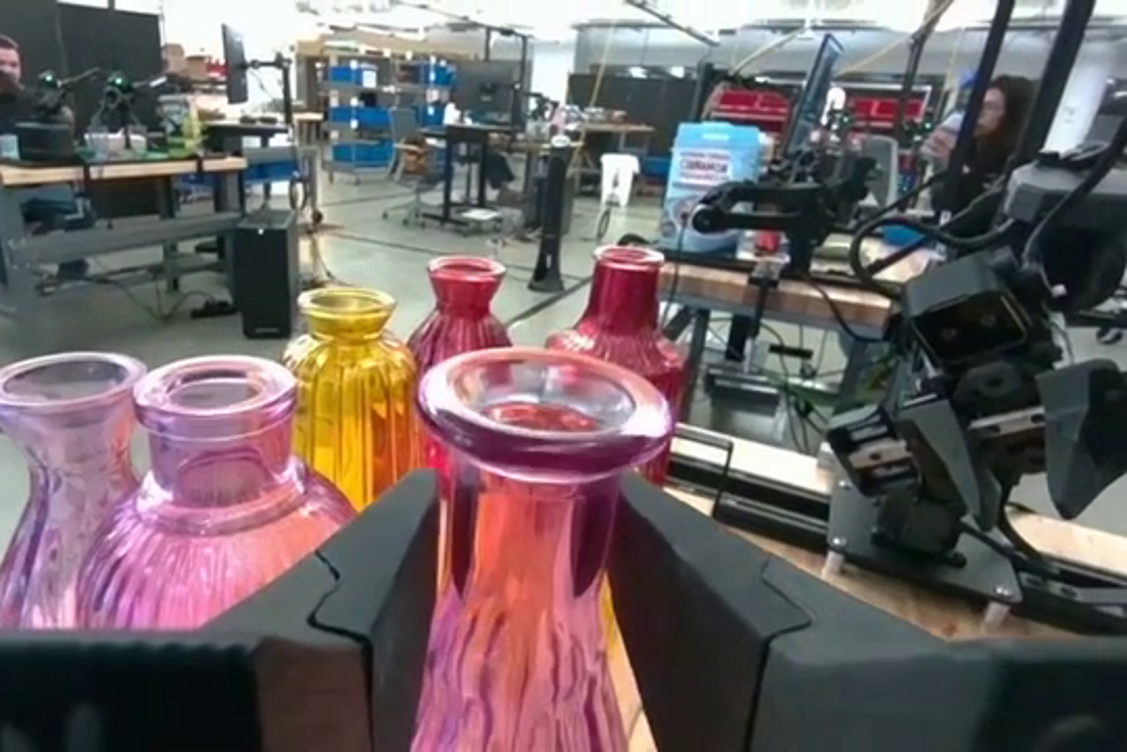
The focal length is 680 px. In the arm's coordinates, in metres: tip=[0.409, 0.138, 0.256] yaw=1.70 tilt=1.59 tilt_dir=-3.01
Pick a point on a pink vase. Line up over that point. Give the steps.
Pink vase: at (531, 565)
Where the gripper would land: (530, 499)
Offset right in the image ≈ -0.001 m
Offset up in the image ≈ -0.015 m
Image right, in the arm's axes = (cos(yaw), sin(yaw)) = (cos(1.70), sin(1.70)) = (-0.129, 0.992)
Image up, in the arm's axes = (-sin(yaw), cos(yaw)) = (-0.992, -0.129)
Move = offset right × image right + offset up × image up = -0.001 × (-0.129, 0.992) + (-0.015) × (-0.992, -0.129) = (0.015, 0.001) m
Target = tip + move = (0.409, 0.138) + (0.015, 0.001) = (0.424, 0.139) m
Length of the move = √(0.015² + 0.001²) = 0.015 m
Already lined up (within 0.02 m)? 0.015 < 0.02, so yes
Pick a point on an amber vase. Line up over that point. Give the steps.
Amber vase: at (351, 387)
Where the gripper would land: (530, 499)
Offset right in the image ≈ -0.050 m
Offset up in the image ≈ 0.132 m
Image right, in the arm's axes = (cos(yaw), sin(yaw)) = (cos(1.70), sin(1.70)) = (-0.129, 0.992)
Image up, in the arm's axes = (-sin(yaw), cos(yaw)) = (-0.992, -0.129)
Move = offset right × image right + offset up × image up = -0.050 × (-0.129, 0.992) + 0.132 × (-0.992, -0.129) = (-0.124, -0.067) m
Target = tip + move = (0.409, 0.138) + (-0.124, -0.067) = (0.285, 0.071) m
Length of the move = √((-0.124)² + (-0.067)²) = 0.141 m
Already lined up (within 0.02 m)? 0.141 ≥ 0.02, so no
